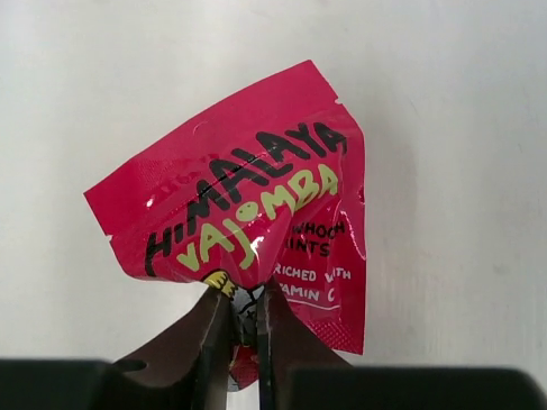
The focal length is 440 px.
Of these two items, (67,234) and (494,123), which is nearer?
(494,123)

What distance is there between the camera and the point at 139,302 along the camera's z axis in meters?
0.240

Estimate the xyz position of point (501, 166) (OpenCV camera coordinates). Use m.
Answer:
(0.113, -0.019, 0.220)

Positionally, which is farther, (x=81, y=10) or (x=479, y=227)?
(x=81, y=10)

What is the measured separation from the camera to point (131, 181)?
5.49 inches

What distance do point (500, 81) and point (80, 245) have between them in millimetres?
242

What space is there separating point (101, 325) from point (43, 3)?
0.650 feet

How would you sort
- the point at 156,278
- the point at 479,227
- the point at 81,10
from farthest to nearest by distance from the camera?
the point at 81,10, the point at 479,227, the point at 156,278

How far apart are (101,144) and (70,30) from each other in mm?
74

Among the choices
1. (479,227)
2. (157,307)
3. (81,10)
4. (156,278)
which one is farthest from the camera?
(81,10)

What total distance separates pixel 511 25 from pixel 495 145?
0.062 m

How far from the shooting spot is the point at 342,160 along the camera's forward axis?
0.456 feet

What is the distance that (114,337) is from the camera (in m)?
0.240

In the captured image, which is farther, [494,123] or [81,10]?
[81,10]

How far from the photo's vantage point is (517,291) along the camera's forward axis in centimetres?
21.2

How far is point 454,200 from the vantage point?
22.1 cm

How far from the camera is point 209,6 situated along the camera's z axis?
0.256 metres

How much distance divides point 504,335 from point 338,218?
128 millimetres

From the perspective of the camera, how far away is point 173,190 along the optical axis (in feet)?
0.441

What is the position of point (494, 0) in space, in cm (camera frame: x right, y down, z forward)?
(11.2, -10.3, 23.1)

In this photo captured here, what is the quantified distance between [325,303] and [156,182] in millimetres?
67

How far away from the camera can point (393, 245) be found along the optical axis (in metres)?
0.223

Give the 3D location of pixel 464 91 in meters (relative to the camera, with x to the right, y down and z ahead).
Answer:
(0.097, -0.057, 0.228)
